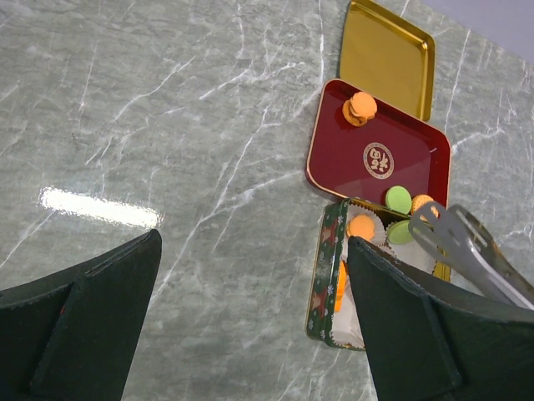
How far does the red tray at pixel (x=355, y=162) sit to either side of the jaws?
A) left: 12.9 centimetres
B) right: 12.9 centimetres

B

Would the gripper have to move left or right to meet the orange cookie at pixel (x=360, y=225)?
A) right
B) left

A

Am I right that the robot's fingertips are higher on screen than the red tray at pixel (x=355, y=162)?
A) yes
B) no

B

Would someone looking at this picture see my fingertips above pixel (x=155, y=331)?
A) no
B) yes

B

